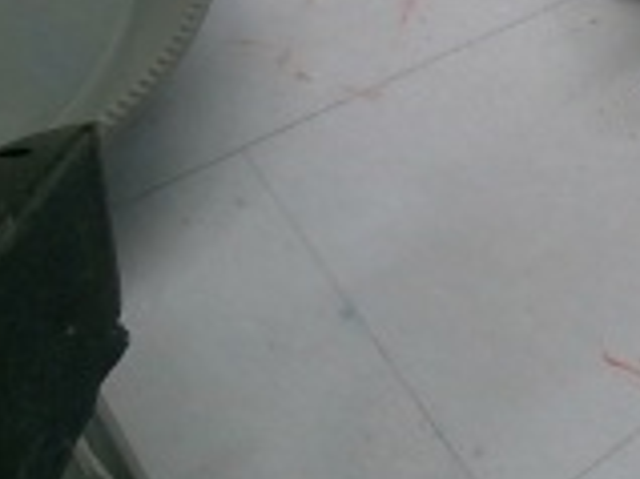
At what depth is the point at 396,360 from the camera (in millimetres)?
163

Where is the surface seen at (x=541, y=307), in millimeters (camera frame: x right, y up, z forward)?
(44, -14, 171)

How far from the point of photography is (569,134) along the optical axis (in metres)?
0.192

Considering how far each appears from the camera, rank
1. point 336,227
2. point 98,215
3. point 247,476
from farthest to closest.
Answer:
point 336,227
point 247,476
point 98,215

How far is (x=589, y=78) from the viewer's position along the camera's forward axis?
0.658ft

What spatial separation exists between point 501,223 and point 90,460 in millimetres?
91

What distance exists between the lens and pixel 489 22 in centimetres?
20.6

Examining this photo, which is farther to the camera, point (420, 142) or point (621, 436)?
point (420, 142)

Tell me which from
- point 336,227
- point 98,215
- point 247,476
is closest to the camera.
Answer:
point 98,215

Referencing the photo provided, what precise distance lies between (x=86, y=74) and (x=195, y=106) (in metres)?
0.023

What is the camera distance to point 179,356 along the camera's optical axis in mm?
160

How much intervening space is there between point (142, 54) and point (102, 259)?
89 mm

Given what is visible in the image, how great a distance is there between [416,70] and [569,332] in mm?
68

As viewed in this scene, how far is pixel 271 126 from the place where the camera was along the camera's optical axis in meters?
0.186

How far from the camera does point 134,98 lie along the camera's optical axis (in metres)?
0.174

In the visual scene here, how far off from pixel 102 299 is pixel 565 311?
0.331 ft

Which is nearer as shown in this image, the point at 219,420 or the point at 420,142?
the point at 219,420

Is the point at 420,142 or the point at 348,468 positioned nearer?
the point at 348,468

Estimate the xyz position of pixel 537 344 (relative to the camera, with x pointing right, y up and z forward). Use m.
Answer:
(0.042, -0.020, 0.167)

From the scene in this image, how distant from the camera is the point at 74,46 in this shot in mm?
188

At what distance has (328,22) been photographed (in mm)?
201

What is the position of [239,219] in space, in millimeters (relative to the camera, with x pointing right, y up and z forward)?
(-15, 4, 174)

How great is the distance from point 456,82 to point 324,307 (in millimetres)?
64
